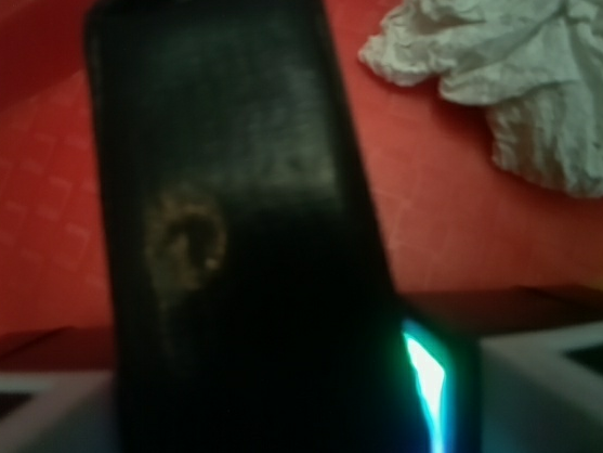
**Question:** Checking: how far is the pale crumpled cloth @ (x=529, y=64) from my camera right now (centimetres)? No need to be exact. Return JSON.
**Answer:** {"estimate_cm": 5}

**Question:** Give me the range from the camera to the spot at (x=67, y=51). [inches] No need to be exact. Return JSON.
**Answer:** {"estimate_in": 3}

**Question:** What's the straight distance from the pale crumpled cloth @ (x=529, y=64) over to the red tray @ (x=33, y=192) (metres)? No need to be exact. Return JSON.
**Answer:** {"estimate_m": 0.10}

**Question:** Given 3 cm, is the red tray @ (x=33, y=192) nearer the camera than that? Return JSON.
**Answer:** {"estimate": false}

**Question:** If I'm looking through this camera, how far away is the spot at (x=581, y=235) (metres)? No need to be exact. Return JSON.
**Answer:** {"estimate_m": 0.07}

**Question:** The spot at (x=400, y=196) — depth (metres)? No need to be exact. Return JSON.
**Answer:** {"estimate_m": 0.07}

